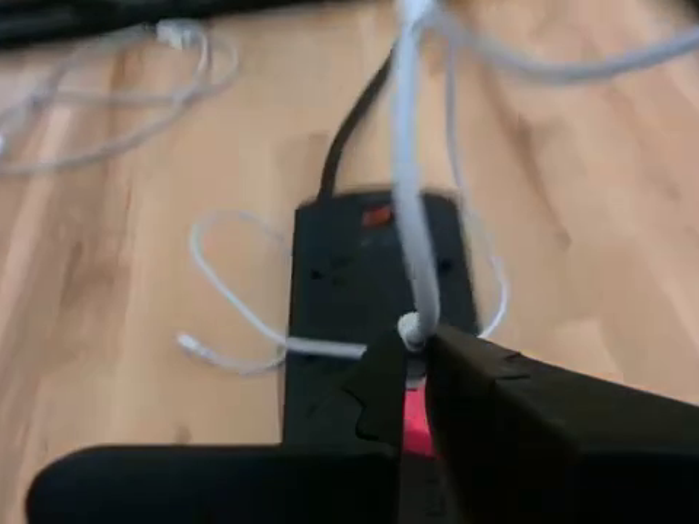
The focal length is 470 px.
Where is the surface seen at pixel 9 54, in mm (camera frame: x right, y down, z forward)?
(-318, -194, 442)

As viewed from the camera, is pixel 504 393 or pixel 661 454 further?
pixel 504 393

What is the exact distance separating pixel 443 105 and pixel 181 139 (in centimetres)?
20.1

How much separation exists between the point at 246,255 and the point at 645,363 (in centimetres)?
23.3

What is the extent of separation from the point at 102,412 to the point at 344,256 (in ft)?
0.505

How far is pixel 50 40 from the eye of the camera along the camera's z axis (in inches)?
17.40

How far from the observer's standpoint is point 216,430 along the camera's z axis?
24.1 cm

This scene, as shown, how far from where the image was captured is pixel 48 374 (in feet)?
0.874

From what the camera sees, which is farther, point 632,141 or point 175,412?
point 632,141

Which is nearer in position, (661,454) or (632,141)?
(661,454)

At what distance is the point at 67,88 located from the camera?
40.8 cm

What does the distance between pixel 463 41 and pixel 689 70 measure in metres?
0.174

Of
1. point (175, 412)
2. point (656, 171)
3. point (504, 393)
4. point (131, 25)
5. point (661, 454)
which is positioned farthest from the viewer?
point (131, 25)

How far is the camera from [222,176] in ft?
1.103

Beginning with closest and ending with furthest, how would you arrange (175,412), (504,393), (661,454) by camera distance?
(661,454) → (504,393) → (175,412)

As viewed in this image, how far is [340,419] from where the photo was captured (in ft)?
0.191

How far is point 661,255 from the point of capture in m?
0.272

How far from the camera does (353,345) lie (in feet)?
0.770

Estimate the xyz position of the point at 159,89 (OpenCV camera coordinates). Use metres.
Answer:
(-0.159, -0.145, 0.396)

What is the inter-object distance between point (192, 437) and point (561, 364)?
0.637 feet

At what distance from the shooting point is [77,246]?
31.4 cm

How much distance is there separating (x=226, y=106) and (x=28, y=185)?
15.7cm

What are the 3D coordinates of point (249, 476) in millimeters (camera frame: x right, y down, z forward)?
(-7, 16, 34)
